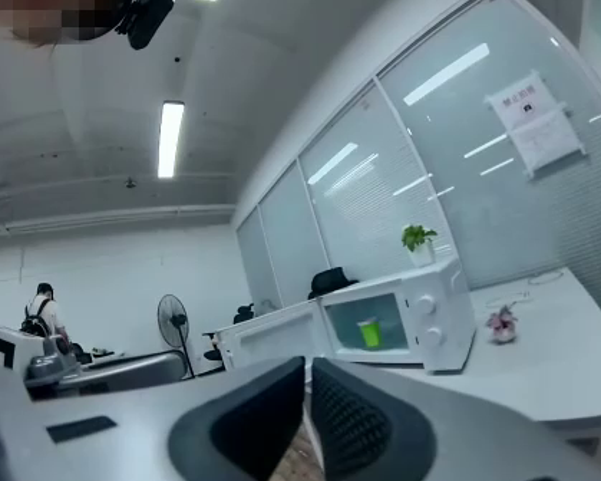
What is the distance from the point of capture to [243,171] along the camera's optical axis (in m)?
3.326

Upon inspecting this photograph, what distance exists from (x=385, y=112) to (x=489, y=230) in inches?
41.67

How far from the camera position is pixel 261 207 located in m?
2.957

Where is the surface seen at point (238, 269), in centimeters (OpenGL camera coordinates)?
(-109.7, -50.4, -374.4)

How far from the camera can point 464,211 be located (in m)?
1.036

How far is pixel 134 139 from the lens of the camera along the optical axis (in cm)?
267.5

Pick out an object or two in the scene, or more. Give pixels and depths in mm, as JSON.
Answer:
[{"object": "microwave", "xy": [433, 297], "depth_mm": 424}, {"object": "cup", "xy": [369, 335], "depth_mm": 624}]

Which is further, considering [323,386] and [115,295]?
[115,295]

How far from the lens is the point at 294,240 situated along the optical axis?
2384 millimetres

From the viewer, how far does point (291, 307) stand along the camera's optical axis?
2.223 feet

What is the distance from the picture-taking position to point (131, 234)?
3172mm

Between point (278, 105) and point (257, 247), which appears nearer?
point (278, 105)

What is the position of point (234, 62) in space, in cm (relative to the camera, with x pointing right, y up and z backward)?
(-80.2, 211.1, -212.9)

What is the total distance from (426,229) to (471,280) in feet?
1.351

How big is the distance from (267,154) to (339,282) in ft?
6.247

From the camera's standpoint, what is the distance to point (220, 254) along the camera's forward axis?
3.698m

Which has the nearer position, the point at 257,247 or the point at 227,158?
the point at 257,247

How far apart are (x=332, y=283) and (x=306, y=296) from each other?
66.9 centimetres
